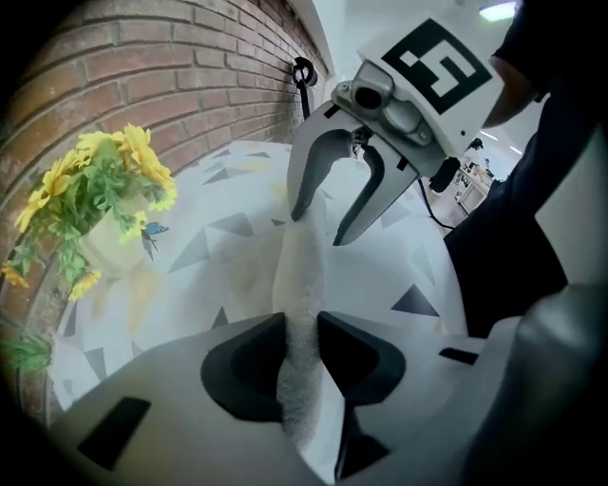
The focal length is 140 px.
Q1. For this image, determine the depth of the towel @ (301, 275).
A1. Roughly 11.5 centimeters.

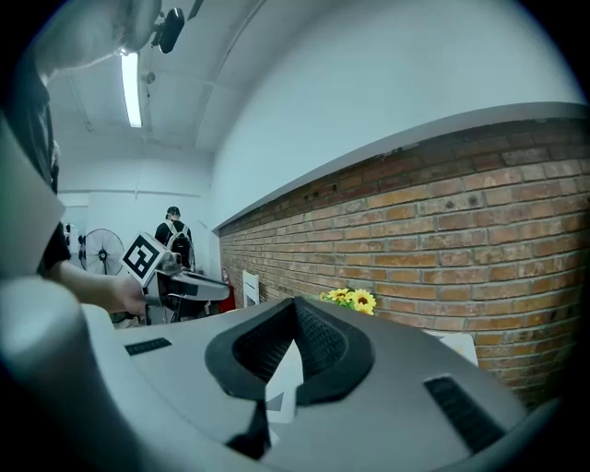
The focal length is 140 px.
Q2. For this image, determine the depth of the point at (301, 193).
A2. Roughly 82.9 centimeters.

